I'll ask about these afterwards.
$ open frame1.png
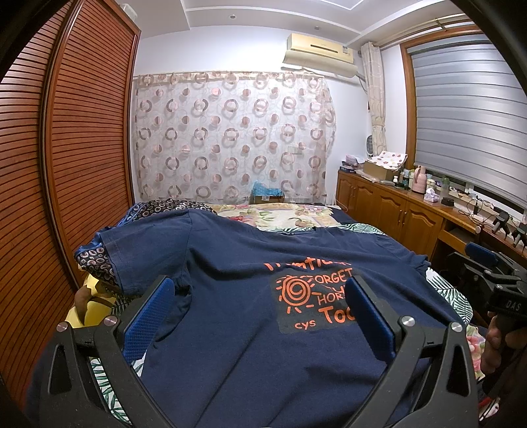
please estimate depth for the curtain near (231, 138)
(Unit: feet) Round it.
7 feet
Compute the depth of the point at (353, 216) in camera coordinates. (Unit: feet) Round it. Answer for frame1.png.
7 feet
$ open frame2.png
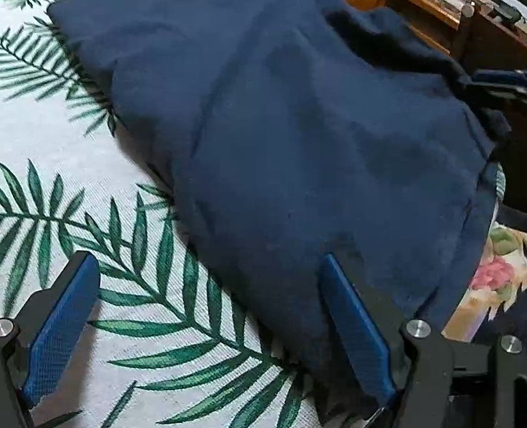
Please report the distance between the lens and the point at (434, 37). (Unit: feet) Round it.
3 feet
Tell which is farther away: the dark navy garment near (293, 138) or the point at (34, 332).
the dark navy garment near (293, 138)
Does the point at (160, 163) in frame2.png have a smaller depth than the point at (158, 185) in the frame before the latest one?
yes
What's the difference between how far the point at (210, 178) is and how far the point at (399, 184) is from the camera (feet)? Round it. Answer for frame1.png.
2 feet
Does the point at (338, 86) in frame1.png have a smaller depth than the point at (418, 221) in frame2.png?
no
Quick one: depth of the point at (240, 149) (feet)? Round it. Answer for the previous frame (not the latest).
7 feet
